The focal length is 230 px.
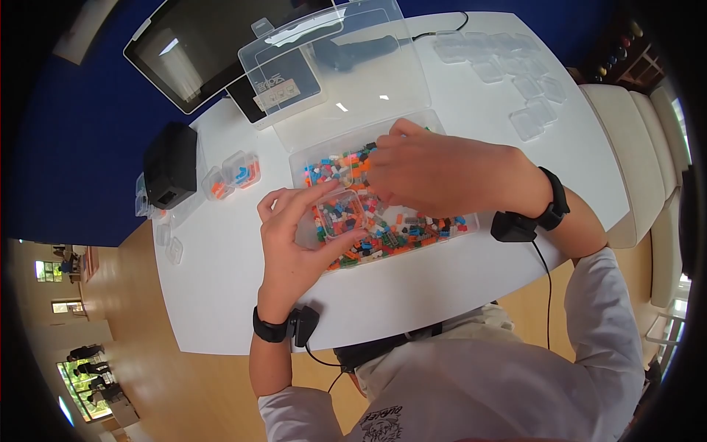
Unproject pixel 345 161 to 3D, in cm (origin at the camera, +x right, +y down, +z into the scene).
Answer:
(-1.4, -9.5, 33.9)

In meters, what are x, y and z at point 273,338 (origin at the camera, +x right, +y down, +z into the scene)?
(-0.111, 0.159, 0.266)

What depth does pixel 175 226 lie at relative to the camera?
0.432 metres

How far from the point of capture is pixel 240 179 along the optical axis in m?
0.353

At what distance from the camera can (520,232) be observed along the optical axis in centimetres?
20.6

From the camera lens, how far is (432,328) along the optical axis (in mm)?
366

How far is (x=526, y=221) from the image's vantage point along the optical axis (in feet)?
0.663

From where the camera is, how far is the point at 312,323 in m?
0.295

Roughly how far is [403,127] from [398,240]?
15.2cm

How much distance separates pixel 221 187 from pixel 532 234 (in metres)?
0.493

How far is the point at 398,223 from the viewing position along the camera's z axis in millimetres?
318

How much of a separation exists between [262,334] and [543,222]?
1.226 ft

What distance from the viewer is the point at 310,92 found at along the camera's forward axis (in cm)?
33.8

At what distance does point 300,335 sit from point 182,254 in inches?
14.51

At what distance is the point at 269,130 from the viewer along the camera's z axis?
0.388m

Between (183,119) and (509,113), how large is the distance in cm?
74.9

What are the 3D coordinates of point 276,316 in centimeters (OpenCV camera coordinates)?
(-10.1, 12.3, 26.3)
